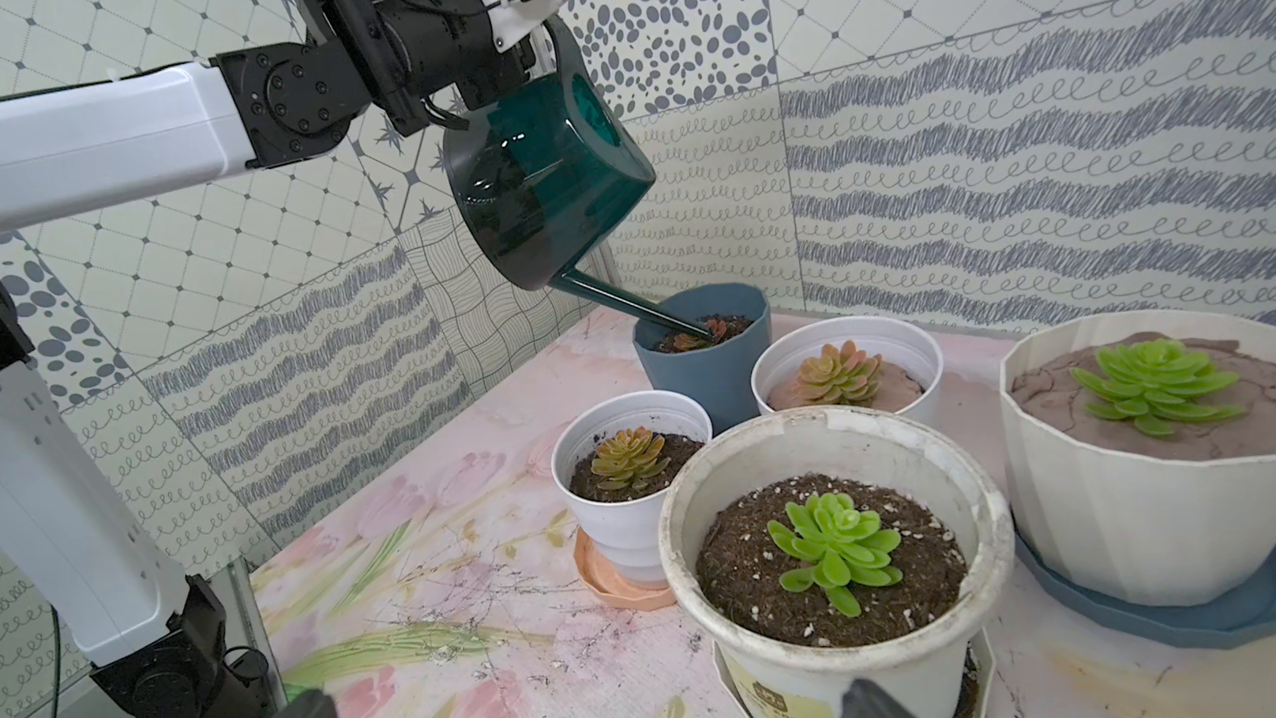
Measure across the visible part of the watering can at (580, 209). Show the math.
Actual size ≈ 16.7 cm
Edge pixels: (492, 263), (652, 166)
Size in the image = √((652 − 492)² + (263 − 166)²) = 187 px
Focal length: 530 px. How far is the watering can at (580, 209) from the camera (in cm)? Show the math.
Depth = focal length × actual size ÷ size in the image = 530 × 16.7 ÷ 187 = 47.3 cm
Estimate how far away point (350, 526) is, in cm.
69.7
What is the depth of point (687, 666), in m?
0.393
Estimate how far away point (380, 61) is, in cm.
34.0
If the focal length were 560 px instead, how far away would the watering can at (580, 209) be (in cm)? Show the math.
Depth = focal length × actual size ÷ size in the image = 560 × 16.7 ÷ 187 = 50.0 cm
